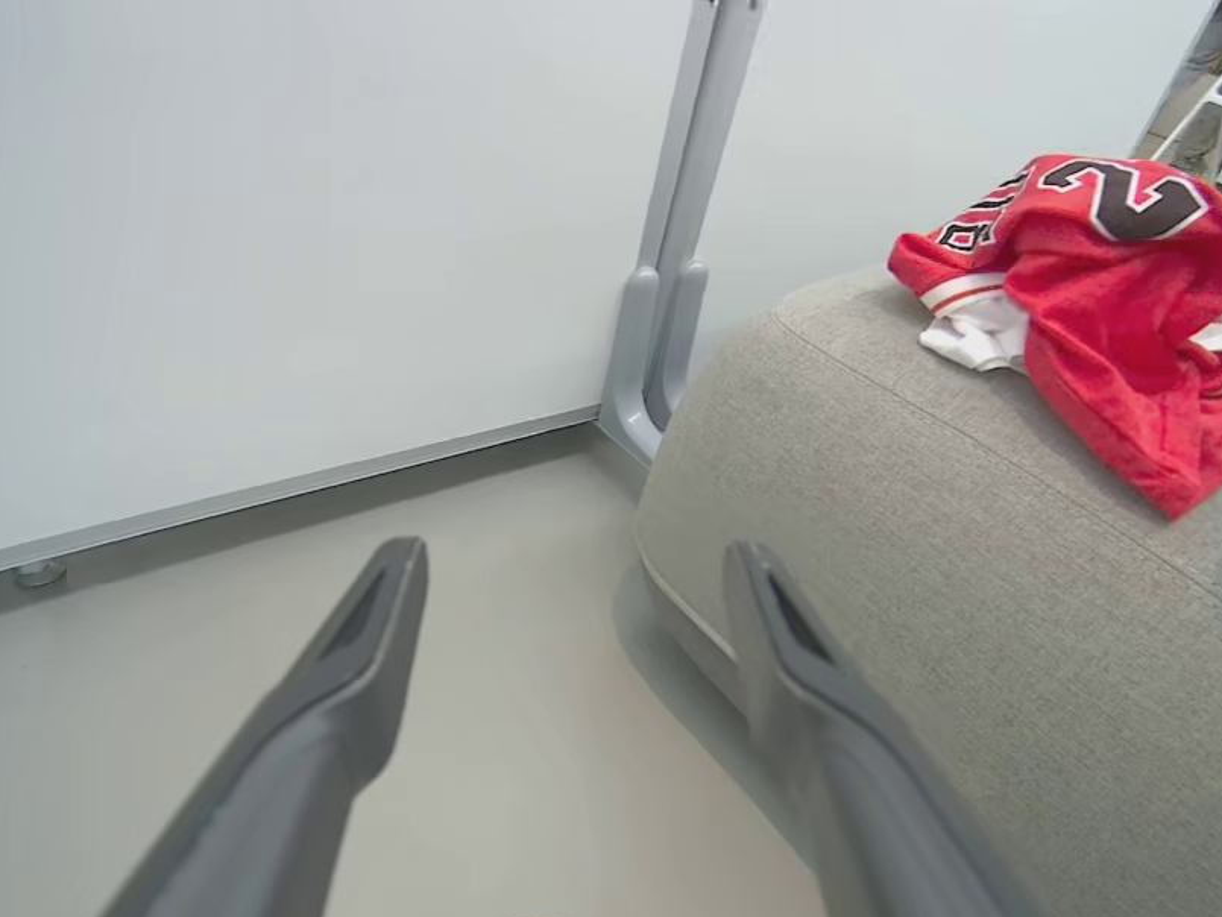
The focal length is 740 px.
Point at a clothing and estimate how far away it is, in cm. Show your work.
Pixel: (1108, 245)
Edges: (1041, 394), (1215, 191)
Size in pixels = √((1215 - 1041)² + (394 - 191)²) = 267 px
Physical size ≈ 12.1 cm
Distance = focal length · physical size / size in pixels = 740 · 12.1 / 267 = 33.5 cm
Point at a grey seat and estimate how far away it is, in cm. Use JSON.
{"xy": [1210, 693], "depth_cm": 30.9}
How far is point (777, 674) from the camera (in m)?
0.082
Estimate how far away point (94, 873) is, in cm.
45.2
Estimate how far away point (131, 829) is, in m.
0.476
